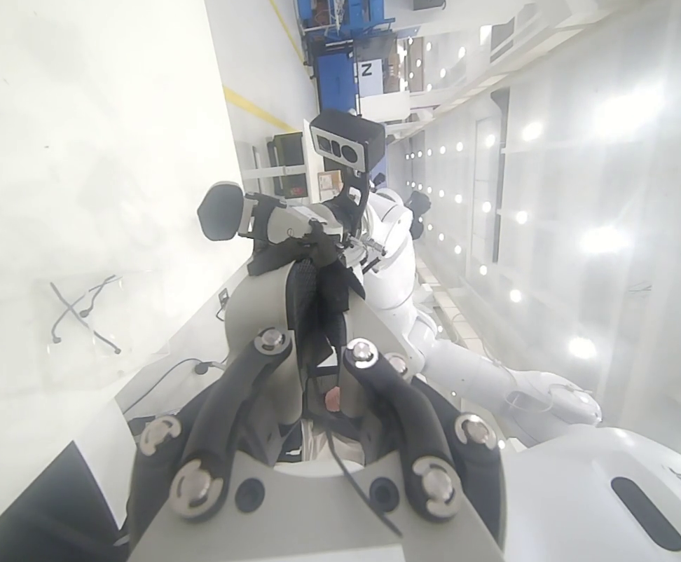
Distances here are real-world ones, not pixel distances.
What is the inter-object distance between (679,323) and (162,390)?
5288mm

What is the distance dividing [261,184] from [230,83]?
808mm

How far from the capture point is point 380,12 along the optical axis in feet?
15.978

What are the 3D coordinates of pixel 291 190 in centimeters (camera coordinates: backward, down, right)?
(-327.6, -96.5, -53.2)

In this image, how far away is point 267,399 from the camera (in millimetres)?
87

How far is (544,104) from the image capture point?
5154 millimetres

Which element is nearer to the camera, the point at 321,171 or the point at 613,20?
the point at 321,171

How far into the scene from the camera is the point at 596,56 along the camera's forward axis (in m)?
4.507

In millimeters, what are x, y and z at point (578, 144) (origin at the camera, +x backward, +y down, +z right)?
(-4716, -2018, 3469)

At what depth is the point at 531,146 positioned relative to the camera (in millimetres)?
5376

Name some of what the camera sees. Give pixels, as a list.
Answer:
- thin black zip tie strand (375, 509)
- clear sheet (55, 360)

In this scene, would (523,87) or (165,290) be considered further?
(523,87)

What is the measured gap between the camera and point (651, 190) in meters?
4.025

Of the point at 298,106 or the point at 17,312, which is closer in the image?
the point at 17,312

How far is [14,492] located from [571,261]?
5.936 metres

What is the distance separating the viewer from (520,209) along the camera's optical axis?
18.260 feet

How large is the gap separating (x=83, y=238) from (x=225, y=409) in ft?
0.983

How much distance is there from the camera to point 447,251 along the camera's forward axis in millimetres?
6873
